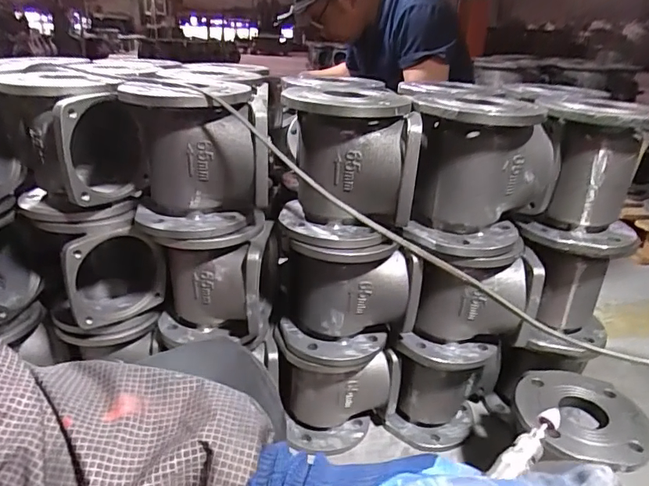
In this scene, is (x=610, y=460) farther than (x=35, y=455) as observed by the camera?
Yes

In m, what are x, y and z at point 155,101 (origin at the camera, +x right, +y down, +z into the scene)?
(-0.211, -0.177, 0.598)

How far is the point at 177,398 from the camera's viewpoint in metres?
0.269

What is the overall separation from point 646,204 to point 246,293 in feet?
4.799

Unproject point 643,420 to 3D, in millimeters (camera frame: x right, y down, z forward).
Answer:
(436, 243, 658)

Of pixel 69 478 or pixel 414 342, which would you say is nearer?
pixel 69 478

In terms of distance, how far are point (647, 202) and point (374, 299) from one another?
1308 millimetres

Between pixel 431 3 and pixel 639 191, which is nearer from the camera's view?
pixel 431 3

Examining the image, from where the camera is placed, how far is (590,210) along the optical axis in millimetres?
683

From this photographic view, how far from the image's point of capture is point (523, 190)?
0.674m

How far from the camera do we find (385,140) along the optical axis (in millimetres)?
623

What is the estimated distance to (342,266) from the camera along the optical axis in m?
0.713

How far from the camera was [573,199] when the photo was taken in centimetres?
69.4

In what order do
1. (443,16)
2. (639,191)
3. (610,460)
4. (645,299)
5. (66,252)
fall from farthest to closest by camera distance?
(639,191), (645,299), (443,16), (66,252), (610,460)

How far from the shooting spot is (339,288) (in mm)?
720

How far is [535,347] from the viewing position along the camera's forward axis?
2.603ft

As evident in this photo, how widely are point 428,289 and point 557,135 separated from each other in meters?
0.285

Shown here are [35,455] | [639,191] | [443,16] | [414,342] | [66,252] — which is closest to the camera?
[35,455]

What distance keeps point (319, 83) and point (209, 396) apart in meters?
0.595

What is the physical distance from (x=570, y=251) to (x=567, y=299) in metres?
0.105

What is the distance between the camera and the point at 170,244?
26.97 inches

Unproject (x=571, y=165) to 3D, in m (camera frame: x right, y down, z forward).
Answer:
(0.345, -0.109, 0.671)

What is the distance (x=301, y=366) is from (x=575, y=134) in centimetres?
52.1
